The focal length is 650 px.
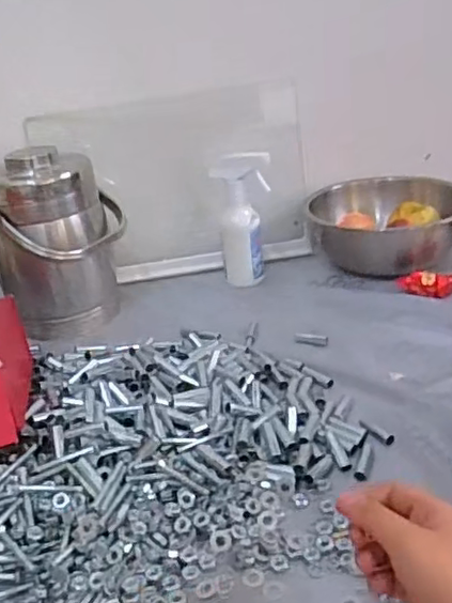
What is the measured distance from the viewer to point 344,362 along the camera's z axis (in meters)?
0.738

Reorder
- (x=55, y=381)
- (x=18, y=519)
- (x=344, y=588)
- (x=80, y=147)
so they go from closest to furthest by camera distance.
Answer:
(x=344, y=588) < (x=18, y=519) < (x=55, y=381) < (x=80, y=147)

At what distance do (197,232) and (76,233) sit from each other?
0.259 metres

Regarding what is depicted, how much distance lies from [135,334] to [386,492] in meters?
0.489

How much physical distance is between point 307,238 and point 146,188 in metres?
0.266

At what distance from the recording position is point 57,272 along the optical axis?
2.810 ft

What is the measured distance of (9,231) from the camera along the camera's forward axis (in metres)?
0.811

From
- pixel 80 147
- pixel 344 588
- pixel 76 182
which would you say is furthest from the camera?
pixel 80 147

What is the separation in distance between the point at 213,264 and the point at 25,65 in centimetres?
40.4

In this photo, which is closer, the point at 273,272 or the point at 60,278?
the point at 60,278

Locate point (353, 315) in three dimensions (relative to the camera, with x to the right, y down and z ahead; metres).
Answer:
(0.163, 0.019, 0.846)

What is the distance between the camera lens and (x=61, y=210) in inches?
33.16

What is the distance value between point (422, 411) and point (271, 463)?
0.164 meters

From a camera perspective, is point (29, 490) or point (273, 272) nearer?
point (29, 490)

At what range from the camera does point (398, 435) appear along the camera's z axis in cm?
61.4

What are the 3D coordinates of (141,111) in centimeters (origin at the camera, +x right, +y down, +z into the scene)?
(-13.1, -29.5, 101.6)

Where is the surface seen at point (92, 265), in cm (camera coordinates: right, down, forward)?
(-18.0, -4.8, 87.6)

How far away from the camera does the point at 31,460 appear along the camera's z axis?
22.92 inches

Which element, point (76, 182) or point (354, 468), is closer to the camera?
point (354, 468)

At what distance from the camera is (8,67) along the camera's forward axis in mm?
950

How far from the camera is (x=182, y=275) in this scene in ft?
3.321

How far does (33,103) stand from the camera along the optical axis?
0.978m

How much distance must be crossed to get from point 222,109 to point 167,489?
2.176 ft
